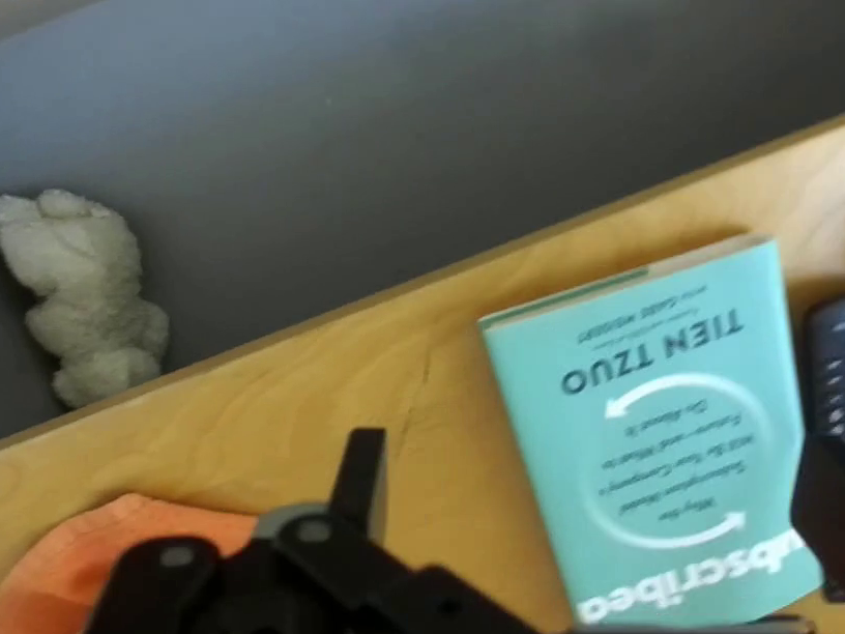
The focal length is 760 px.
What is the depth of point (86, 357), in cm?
58.0
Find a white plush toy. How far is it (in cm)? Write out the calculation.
Pixel: (85, 296)
Edges: (35, 304), (140, 258)
Span in the image = sqrt((140 - 35)**2 + (304 - 258)**2) = 115 px
True span ~ 8.7 cm
Depth = focal length * true span / span in the image = 760 * 8.7 / 115 = 57.5 cm
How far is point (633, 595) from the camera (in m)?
0.469
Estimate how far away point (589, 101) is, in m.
0.606
